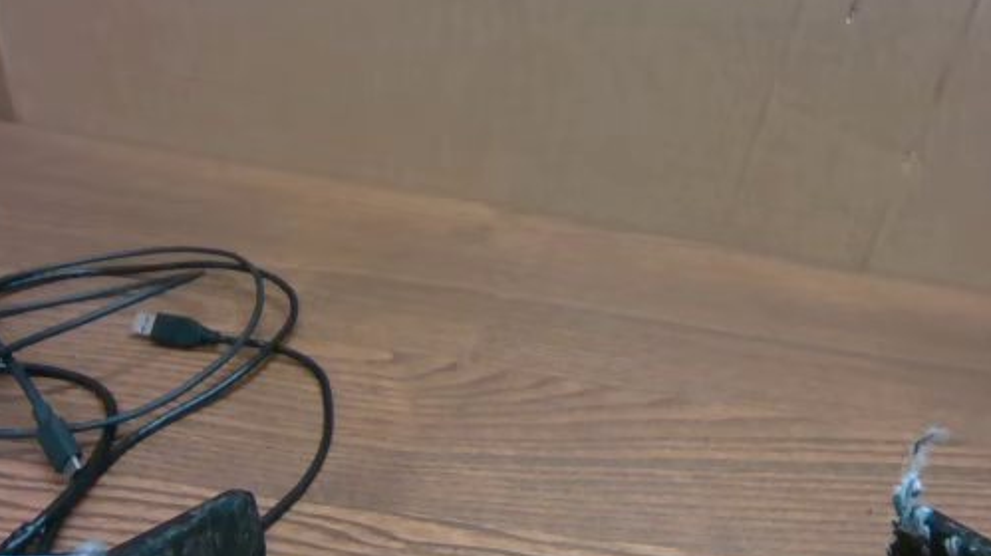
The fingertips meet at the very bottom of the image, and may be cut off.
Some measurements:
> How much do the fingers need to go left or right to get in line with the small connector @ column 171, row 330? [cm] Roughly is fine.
Maybe 23 centimeters left.
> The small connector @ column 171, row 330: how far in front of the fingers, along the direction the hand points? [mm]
It's 247 millimeters.
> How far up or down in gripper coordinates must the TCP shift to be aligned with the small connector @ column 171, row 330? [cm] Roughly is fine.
Move the gripper 10 centimeters down.
